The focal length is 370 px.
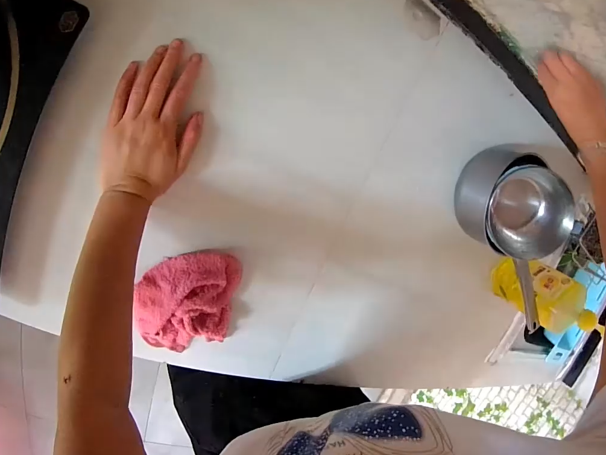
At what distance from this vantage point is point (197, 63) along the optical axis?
35.0cm

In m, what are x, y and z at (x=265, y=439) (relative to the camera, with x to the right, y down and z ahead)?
(-0.048, 0.213, 0.336)

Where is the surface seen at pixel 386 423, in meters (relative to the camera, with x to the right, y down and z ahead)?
(0.060, 0.155, 0.260)

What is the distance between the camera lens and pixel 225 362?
501mm

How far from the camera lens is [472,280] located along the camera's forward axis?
0.747 metres

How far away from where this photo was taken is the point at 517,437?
0.679 ft

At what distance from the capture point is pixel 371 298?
1.832ft

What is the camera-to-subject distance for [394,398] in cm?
178.1

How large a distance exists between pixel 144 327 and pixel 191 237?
0.128 meters

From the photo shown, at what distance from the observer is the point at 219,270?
42.2 centimetres

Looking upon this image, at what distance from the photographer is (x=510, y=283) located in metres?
0.607

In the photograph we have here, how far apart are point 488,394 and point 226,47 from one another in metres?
1.594

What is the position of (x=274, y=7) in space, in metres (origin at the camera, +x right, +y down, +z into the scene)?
(-0.042, -0.240, 0.359)

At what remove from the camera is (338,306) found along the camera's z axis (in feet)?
1.757

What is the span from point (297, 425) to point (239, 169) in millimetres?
292

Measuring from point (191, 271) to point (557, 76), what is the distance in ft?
1.598

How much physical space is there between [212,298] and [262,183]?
14.4 cm

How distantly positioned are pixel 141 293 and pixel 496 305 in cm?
88.2
